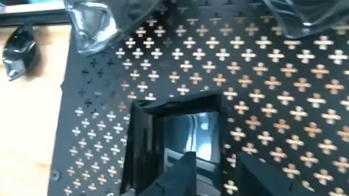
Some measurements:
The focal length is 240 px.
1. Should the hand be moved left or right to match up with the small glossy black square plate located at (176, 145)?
left
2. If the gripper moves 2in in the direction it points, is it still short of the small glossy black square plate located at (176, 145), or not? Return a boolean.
false
